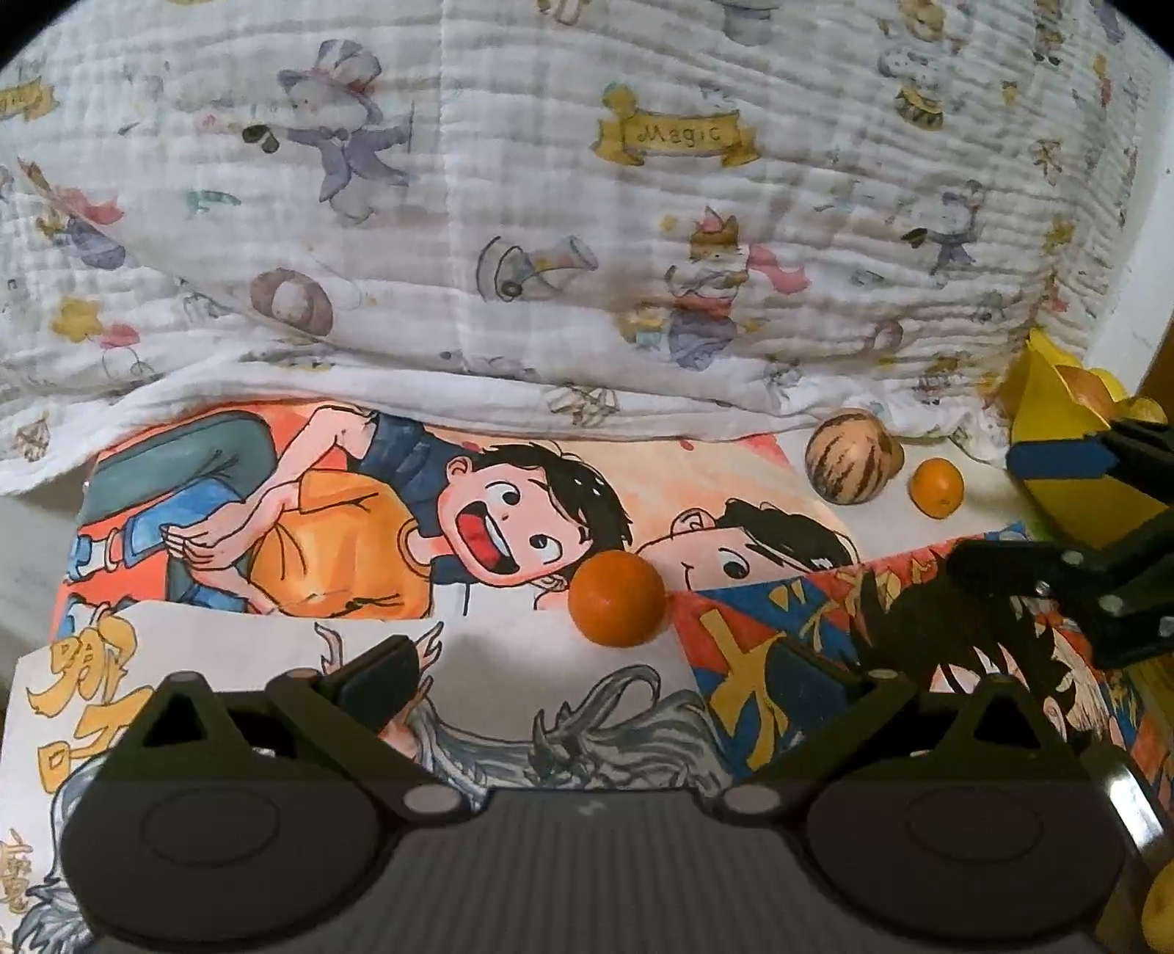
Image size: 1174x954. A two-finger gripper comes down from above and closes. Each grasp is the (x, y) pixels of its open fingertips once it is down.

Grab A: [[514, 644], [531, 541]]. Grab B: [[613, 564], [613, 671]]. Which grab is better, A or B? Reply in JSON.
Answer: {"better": "B", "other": "misses"}

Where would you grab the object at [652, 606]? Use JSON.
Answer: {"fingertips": [[507, 619], [710, 607]]}

